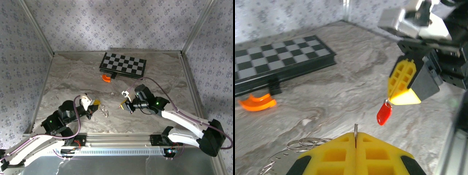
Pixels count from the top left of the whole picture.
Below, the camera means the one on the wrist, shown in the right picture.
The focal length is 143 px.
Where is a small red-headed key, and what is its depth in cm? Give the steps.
Pixel: (383, 114)
Opposite edges: (379, 124), (390, 103)
Span in pixels = sqrt((390 - 379)^2 + (124 - 103)^2) = 24 px
Real span: about 3.8 cm
Depth = focal length * real span / span in pixels = 143 * 3.8 / 24 = 22.6 cm
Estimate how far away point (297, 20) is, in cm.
68.5
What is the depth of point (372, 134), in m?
0.345
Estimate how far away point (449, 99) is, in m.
0.456
